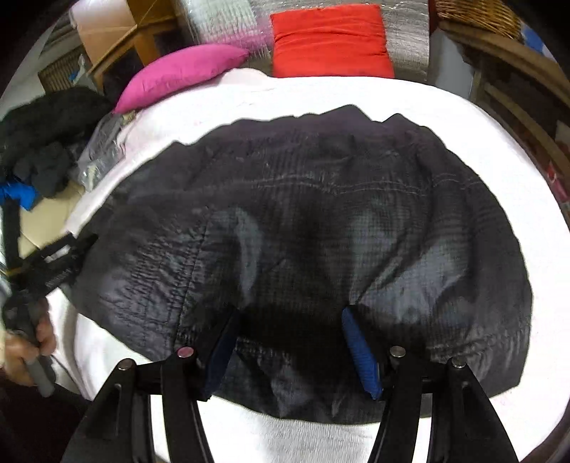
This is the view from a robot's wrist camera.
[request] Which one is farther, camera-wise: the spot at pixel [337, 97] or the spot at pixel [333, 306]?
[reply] the spot at pixel [337, 97]
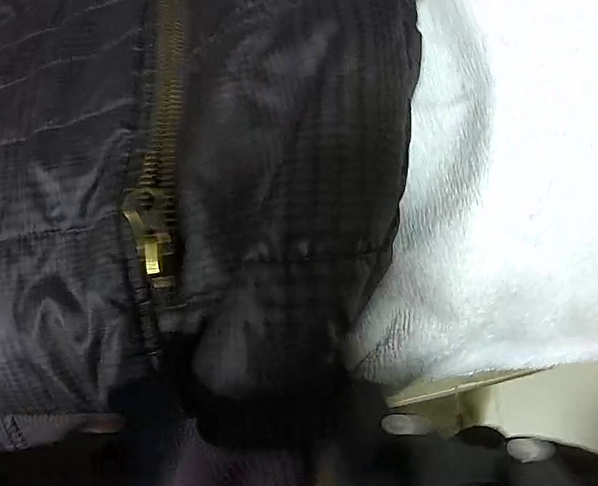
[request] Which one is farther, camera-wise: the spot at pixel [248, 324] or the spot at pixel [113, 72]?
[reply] the spot at pixel [113, 72]
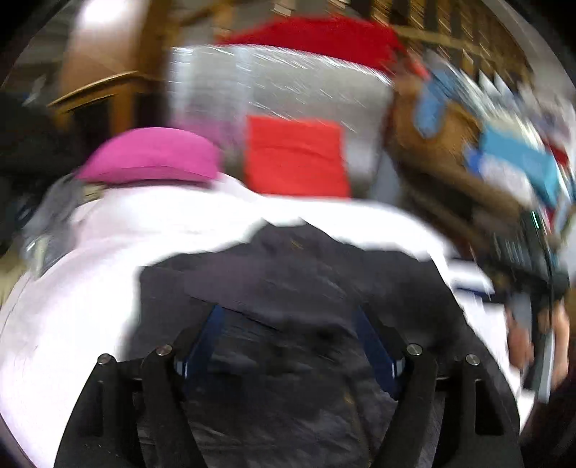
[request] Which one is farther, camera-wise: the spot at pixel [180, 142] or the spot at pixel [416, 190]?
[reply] the spot at pixel [416, 190]
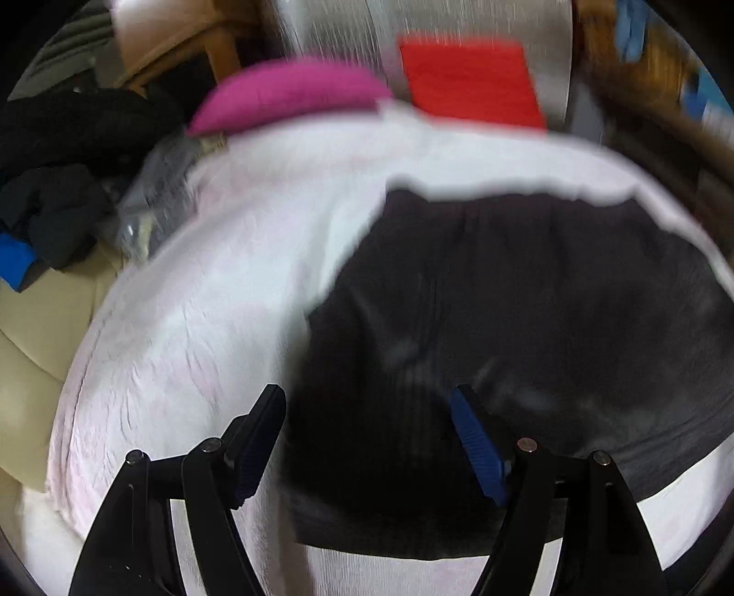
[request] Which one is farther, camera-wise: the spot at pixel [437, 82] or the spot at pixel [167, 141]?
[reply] the spot at pixel [437, 82]
